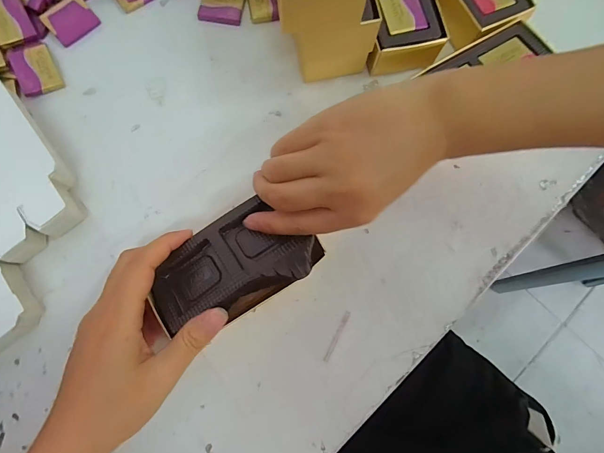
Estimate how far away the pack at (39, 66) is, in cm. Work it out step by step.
Endpoints: (24, 45), (45, 94)
Real size ~ 4.5 cm
Size in pixels = sqrt((45 - 24)**2 + (94 - 45)**2) = 53 px
Focal length ~ 340 px
Distance from the camera = focal length * real size / size in pixels = 340 * 4.5 / 53 = 28.9 cm
